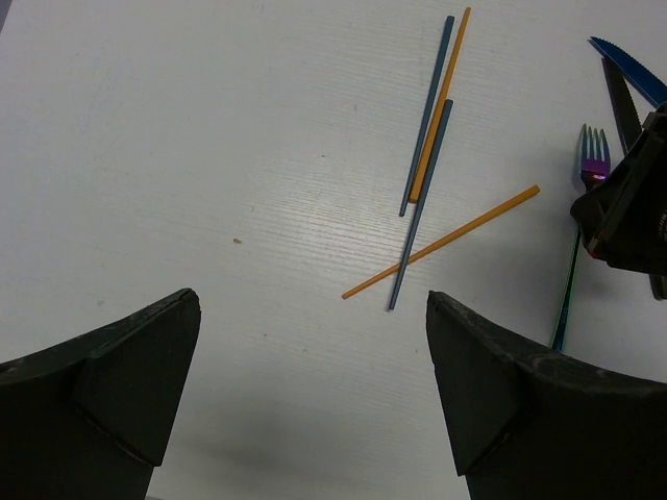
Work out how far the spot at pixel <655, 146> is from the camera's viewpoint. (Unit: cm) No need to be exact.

22 cm

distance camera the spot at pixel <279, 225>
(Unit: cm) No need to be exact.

34 cm

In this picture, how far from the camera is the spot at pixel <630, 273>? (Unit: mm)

336 mm

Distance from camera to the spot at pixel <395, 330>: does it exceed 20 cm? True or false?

true

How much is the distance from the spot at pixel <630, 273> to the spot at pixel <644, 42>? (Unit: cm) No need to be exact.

21 cm

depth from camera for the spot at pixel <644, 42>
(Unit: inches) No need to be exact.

14 in

